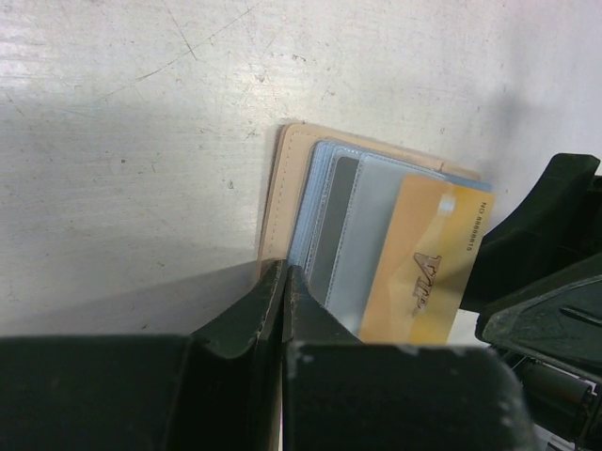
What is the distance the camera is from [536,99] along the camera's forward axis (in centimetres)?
29.1

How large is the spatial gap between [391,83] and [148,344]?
6.85 inches

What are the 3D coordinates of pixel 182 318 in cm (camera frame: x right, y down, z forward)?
(-4.1, 3.1, 13.1)

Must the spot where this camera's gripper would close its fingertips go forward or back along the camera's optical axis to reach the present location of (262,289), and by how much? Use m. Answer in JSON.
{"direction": "back", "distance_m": 0.038}

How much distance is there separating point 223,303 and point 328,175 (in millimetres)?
65

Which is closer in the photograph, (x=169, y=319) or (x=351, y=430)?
(x=351, y=430)

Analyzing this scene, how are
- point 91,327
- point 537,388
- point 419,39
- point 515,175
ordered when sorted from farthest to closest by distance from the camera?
1. point 537,388
2. point 515,175
3. point 419,39
4. point 91,327

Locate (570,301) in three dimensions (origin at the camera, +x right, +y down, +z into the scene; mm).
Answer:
(110, 29, 148)

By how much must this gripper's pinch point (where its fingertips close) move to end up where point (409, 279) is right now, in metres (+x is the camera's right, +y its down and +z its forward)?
(0.057, 0.006, 0.025)

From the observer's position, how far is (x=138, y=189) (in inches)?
4.41

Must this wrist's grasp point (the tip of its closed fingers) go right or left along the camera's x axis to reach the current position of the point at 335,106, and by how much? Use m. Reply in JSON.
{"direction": "right", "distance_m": 0.020}

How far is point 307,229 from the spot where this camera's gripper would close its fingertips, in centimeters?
1.9

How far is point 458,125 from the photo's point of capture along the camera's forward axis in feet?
0.732

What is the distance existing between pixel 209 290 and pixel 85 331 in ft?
0.135

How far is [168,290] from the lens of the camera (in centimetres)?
12.6

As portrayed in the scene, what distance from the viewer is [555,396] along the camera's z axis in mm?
359

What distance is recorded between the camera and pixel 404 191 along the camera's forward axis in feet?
0.531

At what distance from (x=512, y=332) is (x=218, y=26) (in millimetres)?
157

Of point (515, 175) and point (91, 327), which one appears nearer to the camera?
point (91, 327)

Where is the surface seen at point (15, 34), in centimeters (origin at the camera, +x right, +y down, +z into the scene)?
(-6.7, -4.6, 8.7)

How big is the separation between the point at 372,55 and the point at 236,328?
0.451 ft

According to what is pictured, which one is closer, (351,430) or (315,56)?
(351,430)

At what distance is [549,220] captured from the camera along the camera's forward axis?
0.632ft

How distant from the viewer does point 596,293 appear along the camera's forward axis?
0.486 ft

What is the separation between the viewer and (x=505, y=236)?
190 millimetres

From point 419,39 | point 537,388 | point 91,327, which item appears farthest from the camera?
point 537,388

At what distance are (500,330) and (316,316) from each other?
3.80 inches
